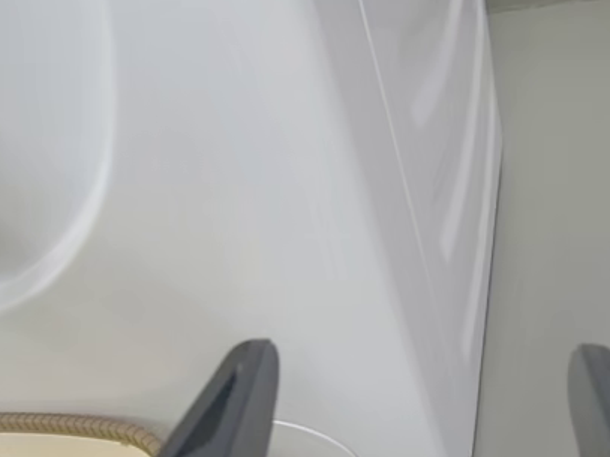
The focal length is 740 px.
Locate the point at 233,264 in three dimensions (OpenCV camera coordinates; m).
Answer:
(-0.031, 0.017, 0.345)

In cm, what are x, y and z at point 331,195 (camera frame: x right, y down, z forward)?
(1.2, -1.3, 30.3)

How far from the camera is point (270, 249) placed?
334 mm

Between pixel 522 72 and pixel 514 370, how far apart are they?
44.0 cm

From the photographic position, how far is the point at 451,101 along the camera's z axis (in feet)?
1.534

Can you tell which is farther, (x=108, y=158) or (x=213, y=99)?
(x=108, y=158)

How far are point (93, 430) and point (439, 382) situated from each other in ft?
0.701

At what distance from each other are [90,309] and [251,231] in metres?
0.116

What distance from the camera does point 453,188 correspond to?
460 millimetres

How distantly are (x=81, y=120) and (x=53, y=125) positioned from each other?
2.0cm

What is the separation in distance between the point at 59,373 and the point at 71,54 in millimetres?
218

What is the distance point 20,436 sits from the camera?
493mm

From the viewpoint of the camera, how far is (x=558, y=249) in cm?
63.3

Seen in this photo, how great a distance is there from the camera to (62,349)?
0.429 metres

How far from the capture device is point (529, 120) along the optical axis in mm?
785

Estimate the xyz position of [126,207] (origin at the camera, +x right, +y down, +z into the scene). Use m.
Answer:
(-0.076, -0.008, 0.334)

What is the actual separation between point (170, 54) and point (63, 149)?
0.089 m

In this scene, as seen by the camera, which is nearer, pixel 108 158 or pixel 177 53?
pixel 177 53

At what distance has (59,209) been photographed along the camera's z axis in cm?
36.0

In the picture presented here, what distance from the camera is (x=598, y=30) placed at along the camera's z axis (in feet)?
2.893
